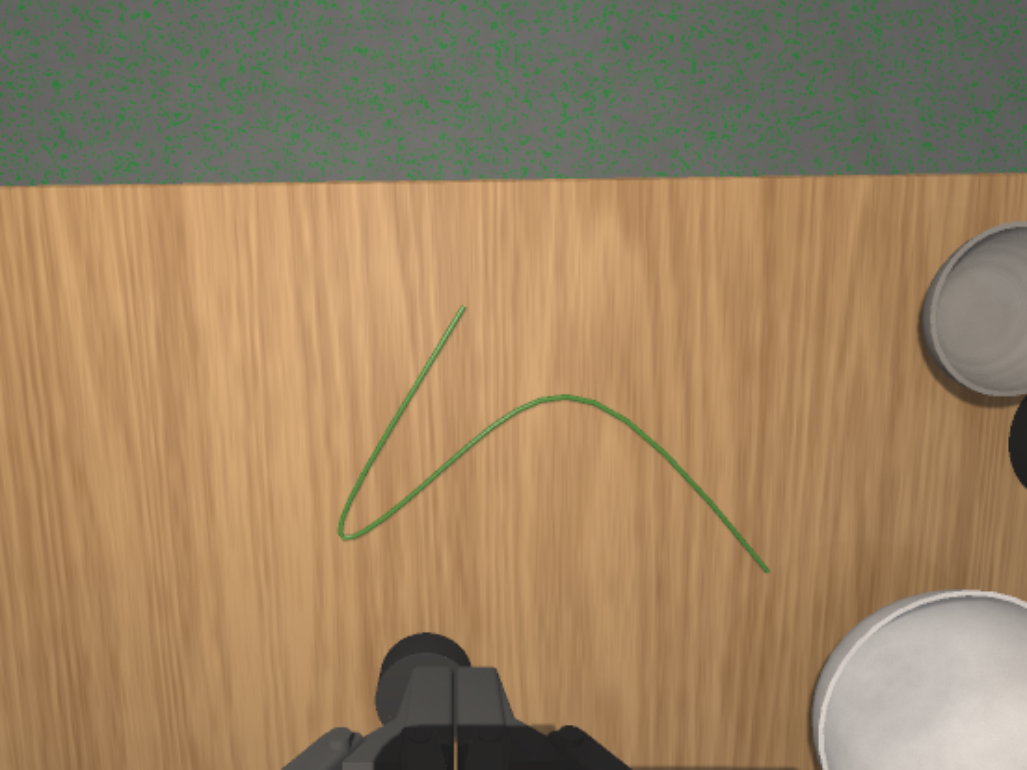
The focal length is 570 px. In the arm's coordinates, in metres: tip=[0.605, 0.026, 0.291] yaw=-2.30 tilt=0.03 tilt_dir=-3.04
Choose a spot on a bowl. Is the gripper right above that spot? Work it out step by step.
Bowl: at (994, 311)
Spot straight below the gripper: (446, 501)
Offset right in the image ≈ 0.330 m
Offset up in the image ≈ 0.115 m
Image right, in the arm's axes = (cos(yaw), sin(yaw)) = (cos(-2.30), sin(-2.30)) = (-0.666, -0.746)
Image up, in the arm's axes = (-sin(yaw), cos(yaw)) = (0.746, -0.666)
Move = offset right × image right + offset up × image up = 0.330 × (-0.666, -0.746) + 0.115 × (0.746, -0.666) = (-0.134, -0.323) m
Goal = tip + move = (0.605, 0.026) + (-0.134, -0.323) = (0.471, -0.297) m
Length of the move = √((-0.134)² + (-0.323)²) = 0.350 m
Lined up (within 0.02 m)? 0.350 ≥ 0.02, so no
